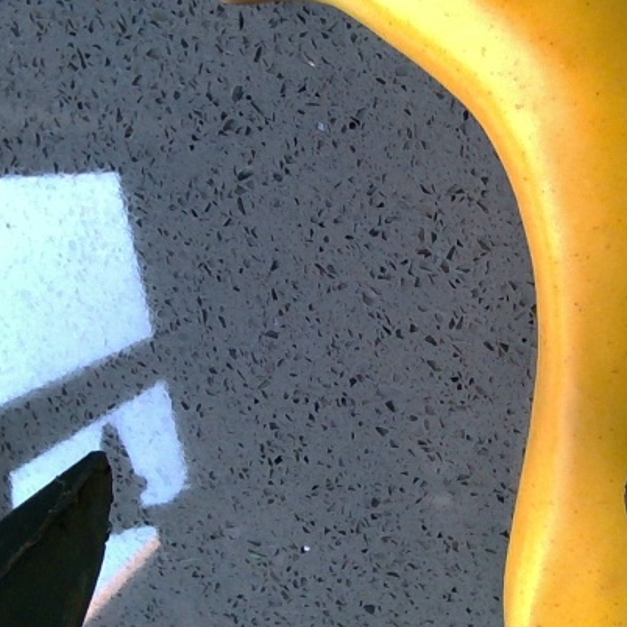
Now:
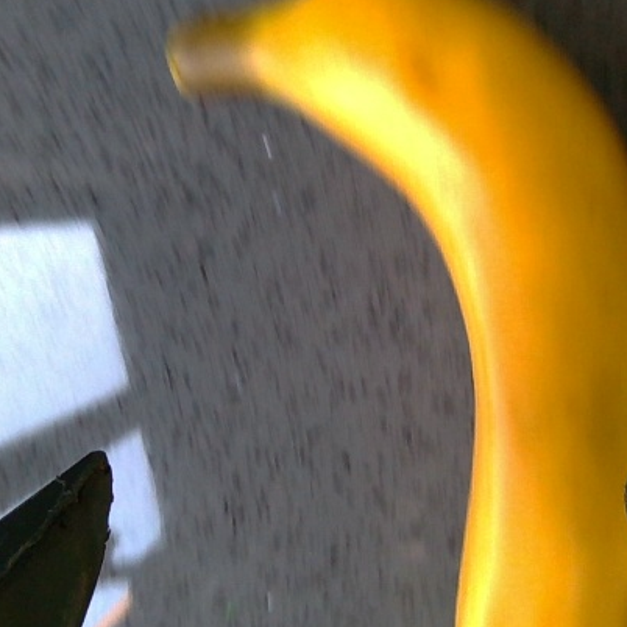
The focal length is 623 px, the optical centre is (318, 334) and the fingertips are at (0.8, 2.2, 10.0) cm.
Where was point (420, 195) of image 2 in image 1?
[488, 112]
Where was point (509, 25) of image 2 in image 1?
out of view
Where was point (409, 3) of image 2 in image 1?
out of view
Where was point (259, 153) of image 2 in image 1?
[303, 69]
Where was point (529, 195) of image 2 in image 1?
[621, 108]
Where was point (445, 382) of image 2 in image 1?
[503, 325]
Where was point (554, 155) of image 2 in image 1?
out of view
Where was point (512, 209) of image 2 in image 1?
[600, 125]
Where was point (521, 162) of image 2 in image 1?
[614, 70]
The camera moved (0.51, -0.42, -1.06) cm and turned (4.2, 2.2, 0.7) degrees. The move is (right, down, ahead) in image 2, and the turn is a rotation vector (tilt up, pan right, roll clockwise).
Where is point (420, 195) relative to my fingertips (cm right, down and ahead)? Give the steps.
Match in image 1: (488, 112)
Lens distortion: small
With the camera's turn undone = (488, 112) rotated by (-4.2, -2.2, -0.7) degrees = (457, 162)
Shift in x = 457 - 420 = 37 px
Pixels from centre = 457 - 318 = 139 px
Depth = (focal length × move right - pixels from centre × move ahead) / shift = (623 × 0.51 - 139 × (-1.06)) / 37 = (317.73 - (-147.34)) / 37 = 465.07 / 37 = 12.6 cm
Right of the camera = (x - centre x) × depth / focal length = (420 - 318) × 12.6 / 623 = 2.1 cm
Down from the camera = (y - centre y) × depth / focal length = (195 - 334) × 12.6 / 623 = -2.8 cm
From the fingertips = (right, down, depth) - fingertips = (2.1, -2.8, 12.6) - (0.8, 2.2, 10.0) = (1.3, -5.0, 2.6) cm
If I closed now, would that point be between the fingertips? no
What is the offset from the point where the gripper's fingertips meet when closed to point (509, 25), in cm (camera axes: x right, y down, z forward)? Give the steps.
Match in image 1: out of view, so can't triangulate
Depth ≈ 11.3 cm
Right of the camera = (x - centre x) × depth / focal length = (509 - 318) × 11.3 / 623 = 3.5 cm
Down from the camera = (y - centre y) × depth / focal length = (25 - 334) × 11.3 / 623 = -5.6 cm
From the fingertips = (right, down, depth) - fingertips = (3.5, -5.6, 11.3) - (0.8, 2.2, 10.0) = (2.7, -7.8, 1.3) cm
If I closed now, would that point be between the fingertips? no
